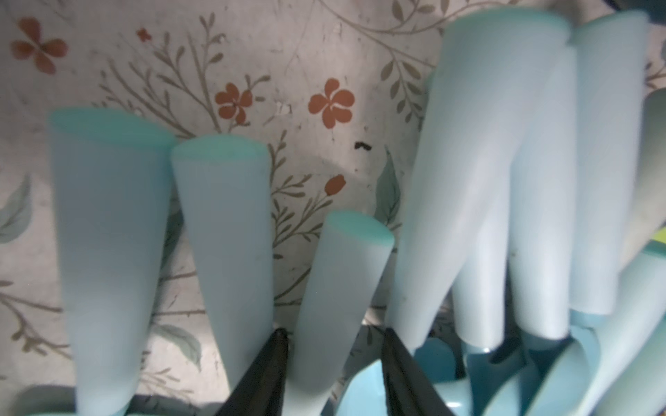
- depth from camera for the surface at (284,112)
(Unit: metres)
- Close to 0.087 metres.
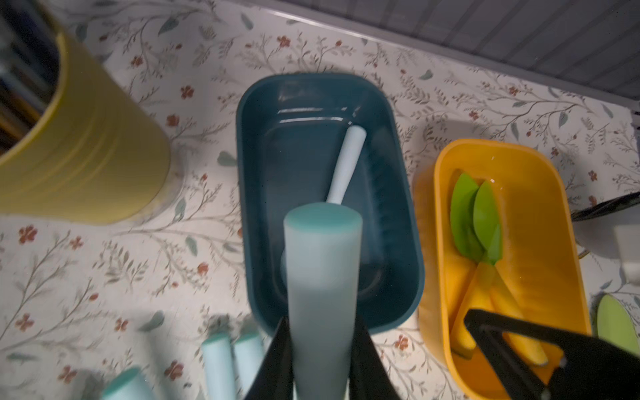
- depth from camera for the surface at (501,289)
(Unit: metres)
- Close to 0.262 metres.
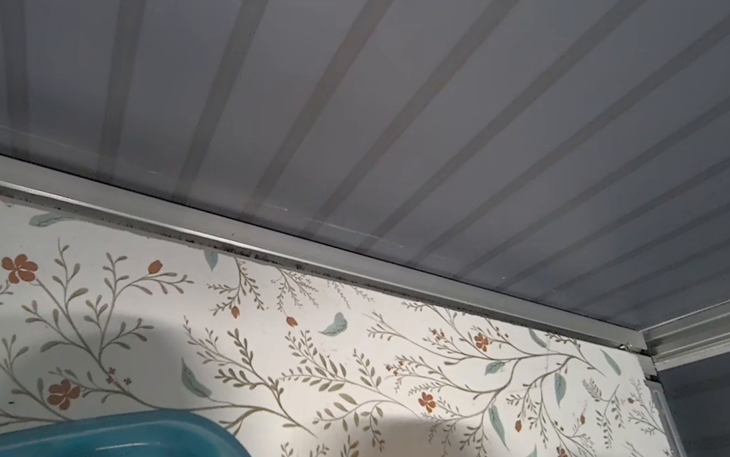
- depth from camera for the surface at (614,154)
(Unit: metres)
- Close to 0.357 metres.
